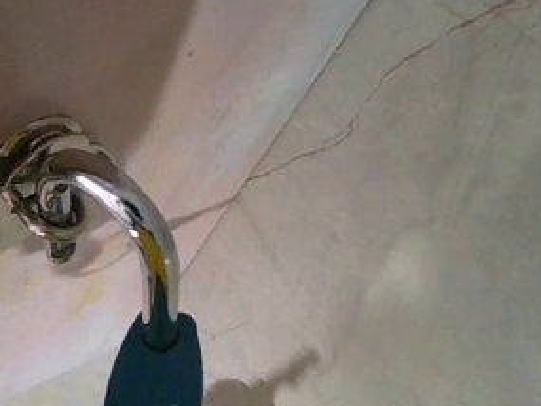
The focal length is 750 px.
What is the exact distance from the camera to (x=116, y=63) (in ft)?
0.262

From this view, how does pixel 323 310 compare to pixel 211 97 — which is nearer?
pixel 211 97

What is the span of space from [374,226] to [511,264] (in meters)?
0.024

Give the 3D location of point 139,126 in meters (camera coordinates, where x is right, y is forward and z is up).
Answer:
(-0.017, 0.096, 0.010)

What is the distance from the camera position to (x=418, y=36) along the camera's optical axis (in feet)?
0.365

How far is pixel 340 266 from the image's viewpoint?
5.43 inches

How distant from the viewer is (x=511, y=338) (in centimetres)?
11.6

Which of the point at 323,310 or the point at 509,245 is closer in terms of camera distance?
the point at 509,245

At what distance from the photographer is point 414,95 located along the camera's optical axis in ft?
0.377

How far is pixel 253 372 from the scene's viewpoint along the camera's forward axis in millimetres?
169

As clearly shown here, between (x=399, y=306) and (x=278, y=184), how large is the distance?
31mm

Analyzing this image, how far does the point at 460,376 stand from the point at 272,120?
0.051 m

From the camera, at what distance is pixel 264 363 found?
165 mm

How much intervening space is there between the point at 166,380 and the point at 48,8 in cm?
4.6

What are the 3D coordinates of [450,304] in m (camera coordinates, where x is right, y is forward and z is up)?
(0.027, 0.122, -0.016)

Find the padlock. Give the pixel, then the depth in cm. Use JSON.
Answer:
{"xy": [152, 382], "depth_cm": 8.8}

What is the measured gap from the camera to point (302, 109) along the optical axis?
13.3 centimetres

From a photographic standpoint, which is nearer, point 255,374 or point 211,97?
point 211,97
